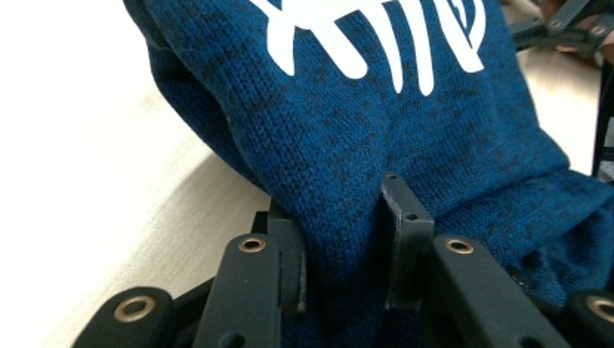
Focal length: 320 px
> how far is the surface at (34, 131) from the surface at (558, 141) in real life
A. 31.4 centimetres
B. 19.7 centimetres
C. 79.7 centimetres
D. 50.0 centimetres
A
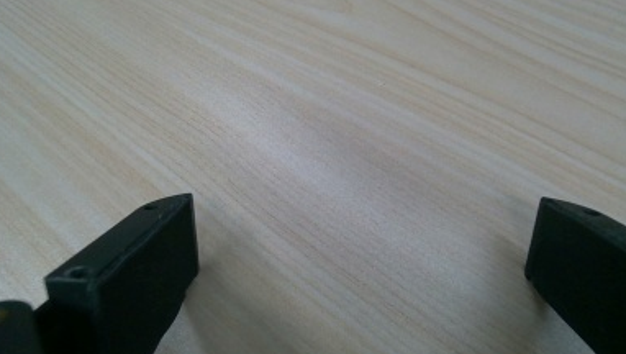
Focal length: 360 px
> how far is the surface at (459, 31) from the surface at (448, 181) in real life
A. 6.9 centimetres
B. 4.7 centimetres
A
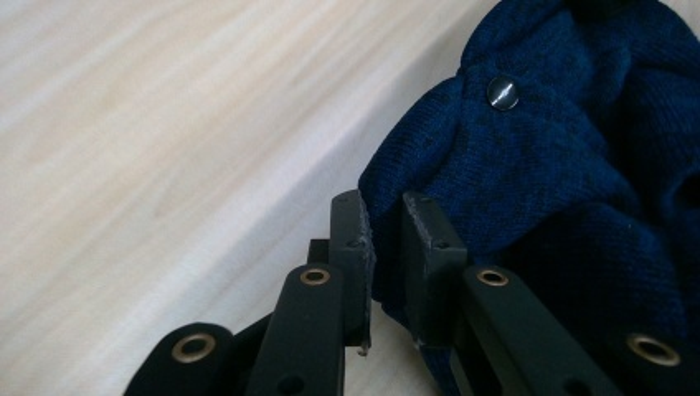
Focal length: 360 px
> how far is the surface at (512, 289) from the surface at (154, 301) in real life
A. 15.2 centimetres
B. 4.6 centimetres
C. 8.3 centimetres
A
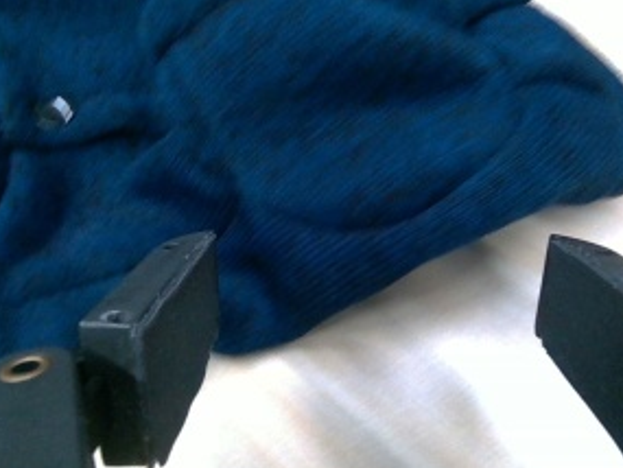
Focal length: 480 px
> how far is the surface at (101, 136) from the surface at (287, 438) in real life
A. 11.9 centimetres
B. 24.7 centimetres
A
